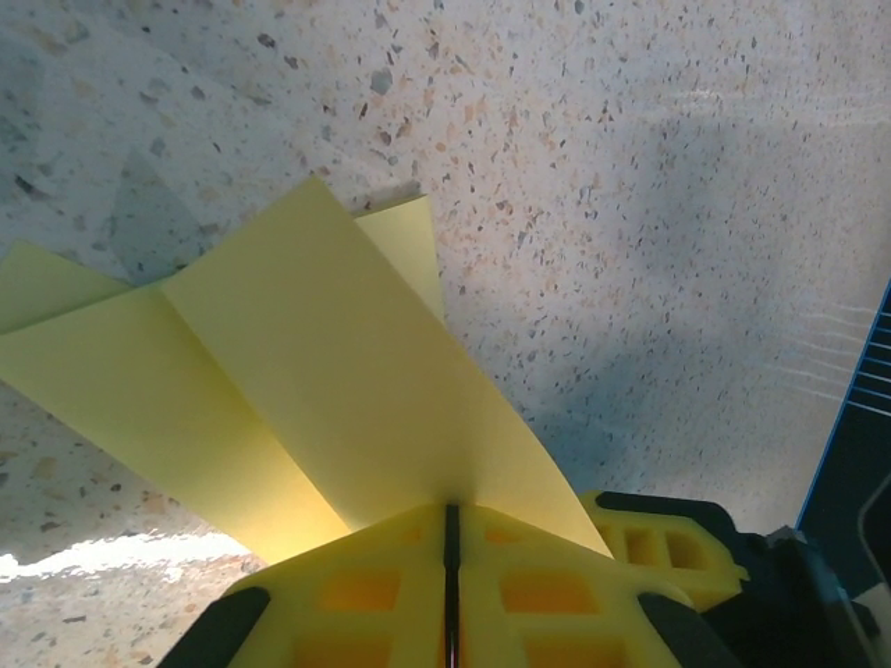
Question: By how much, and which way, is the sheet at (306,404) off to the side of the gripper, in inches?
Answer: 0.9 left

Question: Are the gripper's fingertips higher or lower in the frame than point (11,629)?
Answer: higher

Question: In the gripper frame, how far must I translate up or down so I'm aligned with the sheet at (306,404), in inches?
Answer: 0.9 up

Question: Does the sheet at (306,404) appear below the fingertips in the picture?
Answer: no

